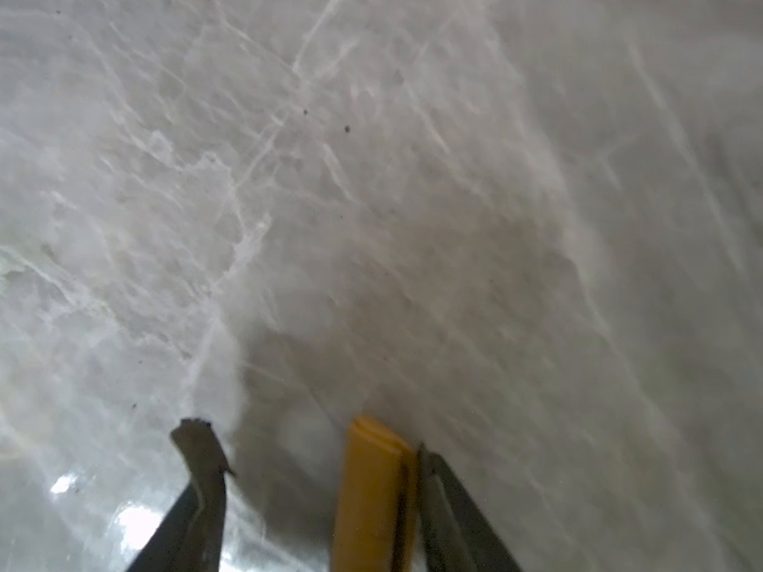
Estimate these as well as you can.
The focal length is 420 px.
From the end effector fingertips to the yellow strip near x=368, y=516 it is 14 mm.
